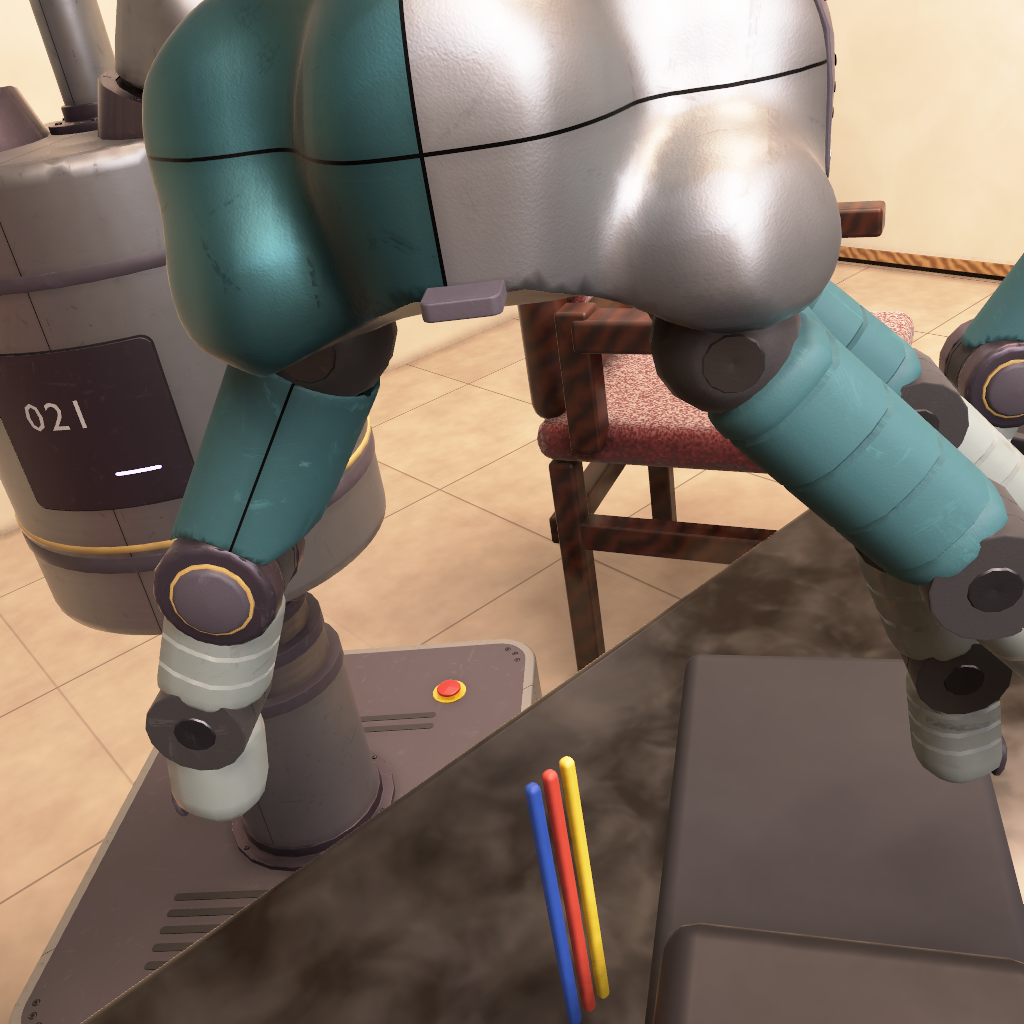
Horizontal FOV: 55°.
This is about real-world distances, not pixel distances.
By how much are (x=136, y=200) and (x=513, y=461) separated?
192.4cm

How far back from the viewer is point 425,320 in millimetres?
171

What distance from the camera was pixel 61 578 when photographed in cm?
89.3

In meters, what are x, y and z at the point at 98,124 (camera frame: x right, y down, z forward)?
(-0.323, -0.303, 0.767)

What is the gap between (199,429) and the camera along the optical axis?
803 mm

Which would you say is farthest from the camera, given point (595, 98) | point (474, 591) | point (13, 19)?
point (13, 19)

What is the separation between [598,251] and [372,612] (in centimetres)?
195.3

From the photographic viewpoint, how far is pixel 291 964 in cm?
44.6

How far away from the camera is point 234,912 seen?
43.39 inches

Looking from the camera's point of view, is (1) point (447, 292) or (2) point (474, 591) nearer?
(1) point (447, 292)

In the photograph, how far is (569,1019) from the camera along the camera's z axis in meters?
0.388

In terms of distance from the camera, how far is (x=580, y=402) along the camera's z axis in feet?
4.709

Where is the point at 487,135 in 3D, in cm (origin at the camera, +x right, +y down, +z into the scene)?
(-0.4, -6.2, 16.2)

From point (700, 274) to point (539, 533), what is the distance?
2101 mm

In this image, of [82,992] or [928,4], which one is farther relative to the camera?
[928,4]

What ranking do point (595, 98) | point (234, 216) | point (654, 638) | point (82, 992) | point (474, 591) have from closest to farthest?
point (595, 98)
point (234, 216)
point (654, 638)
point (82, 992)
point (474, 591)

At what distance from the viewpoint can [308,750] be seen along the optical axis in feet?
3.583

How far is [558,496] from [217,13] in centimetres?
138.9

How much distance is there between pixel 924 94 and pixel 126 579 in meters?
3.195

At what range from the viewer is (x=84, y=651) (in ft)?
6.955

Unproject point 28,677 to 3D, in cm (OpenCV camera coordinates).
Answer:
(-101.8, 34.8, 206.5)

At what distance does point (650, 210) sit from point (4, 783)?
1.940 metres

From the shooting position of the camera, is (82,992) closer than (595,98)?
No
